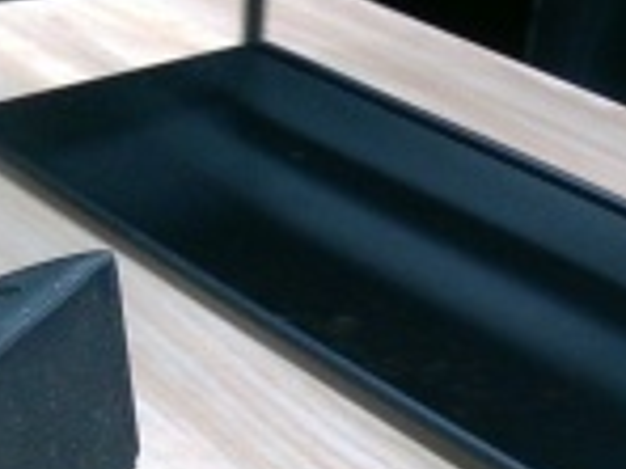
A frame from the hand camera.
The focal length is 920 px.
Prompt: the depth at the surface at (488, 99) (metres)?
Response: 0.601 m

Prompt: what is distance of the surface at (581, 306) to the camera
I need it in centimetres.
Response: 39.7 cm

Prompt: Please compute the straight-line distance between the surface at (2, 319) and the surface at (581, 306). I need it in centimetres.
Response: 34.7 cm

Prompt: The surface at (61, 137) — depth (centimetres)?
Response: 48.8 cm

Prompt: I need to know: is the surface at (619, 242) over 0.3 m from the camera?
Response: yes

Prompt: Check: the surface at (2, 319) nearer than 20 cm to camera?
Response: yes

